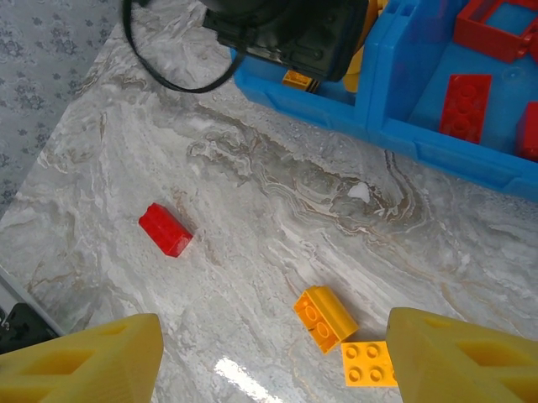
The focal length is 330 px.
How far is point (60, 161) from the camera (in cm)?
51.8
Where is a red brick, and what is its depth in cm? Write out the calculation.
Position in the image: (166, 229)
Edges: (154, 240), (176, 218)
Span in the image = sqrt((176 - 154)**2 + (240 - 218)**2) = 31 px
Actual span ~ 3.5 cm
Depth = focal length * actual span / span in the image = 330 * 3.5 / 31 = 37.3 cm
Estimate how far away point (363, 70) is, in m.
0.242
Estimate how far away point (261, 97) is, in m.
0.342
